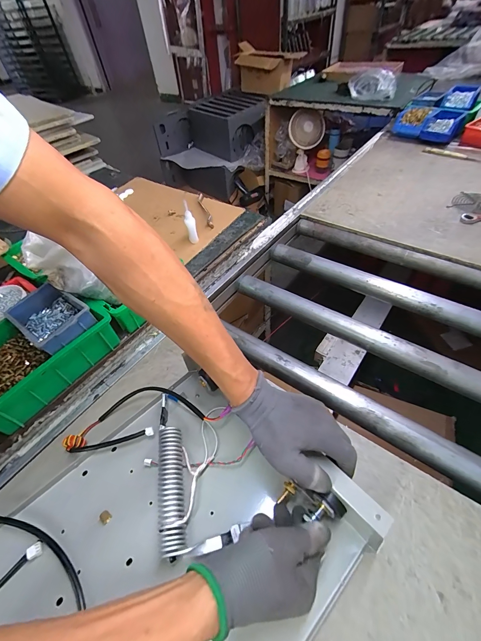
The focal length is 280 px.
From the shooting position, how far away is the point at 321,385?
494 mm

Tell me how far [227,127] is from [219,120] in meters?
0.077

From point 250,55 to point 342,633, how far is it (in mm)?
2514

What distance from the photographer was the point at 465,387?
471mm

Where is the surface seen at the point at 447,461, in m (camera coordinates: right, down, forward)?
(0.290, 0.198, 0.396)

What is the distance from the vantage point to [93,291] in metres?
0.511

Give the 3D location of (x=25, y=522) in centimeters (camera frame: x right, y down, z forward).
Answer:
(-27.0, 25.5, 35.6)

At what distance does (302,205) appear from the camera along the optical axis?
84.6 centimetres

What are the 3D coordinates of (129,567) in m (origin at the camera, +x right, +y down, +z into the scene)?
(-0.129, 0.286, 0.328)

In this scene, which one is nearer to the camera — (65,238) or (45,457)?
(65,238)

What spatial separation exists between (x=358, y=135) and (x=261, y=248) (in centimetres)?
161.6

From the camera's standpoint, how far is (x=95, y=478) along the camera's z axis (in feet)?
1.301

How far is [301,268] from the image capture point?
73.0 cm

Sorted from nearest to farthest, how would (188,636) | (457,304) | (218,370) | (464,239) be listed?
1. (188,636)
2. (218,370)
3. (457,304)
4. (464,239)

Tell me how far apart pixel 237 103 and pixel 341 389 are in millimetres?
2196

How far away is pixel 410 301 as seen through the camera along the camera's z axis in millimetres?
606

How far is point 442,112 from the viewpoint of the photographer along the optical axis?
101.3cm

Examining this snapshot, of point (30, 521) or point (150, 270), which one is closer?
point (150, 270)

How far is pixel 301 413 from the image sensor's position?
0.311 m

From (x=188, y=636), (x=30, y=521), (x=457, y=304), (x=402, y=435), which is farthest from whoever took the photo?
(x=457, y=304)

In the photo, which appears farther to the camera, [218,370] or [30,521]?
[30,521]

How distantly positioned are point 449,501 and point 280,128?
1.911 m

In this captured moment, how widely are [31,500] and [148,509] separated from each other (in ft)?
0.525
